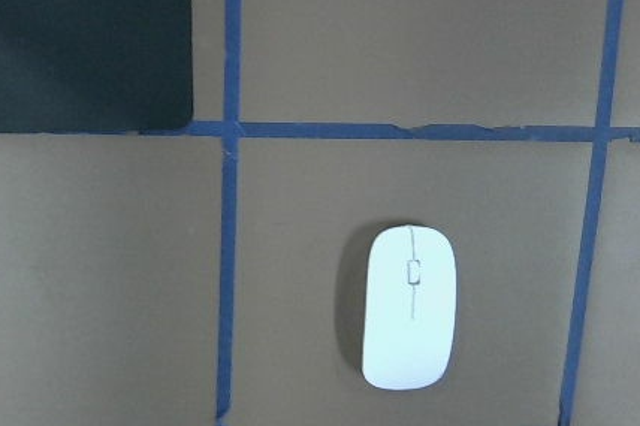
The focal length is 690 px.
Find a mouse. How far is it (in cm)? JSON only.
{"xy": [413, 274], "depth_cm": 43.8}
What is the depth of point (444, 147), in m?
0.444
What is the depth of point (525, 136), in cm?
44.5
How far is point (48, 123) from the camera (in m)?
0.427
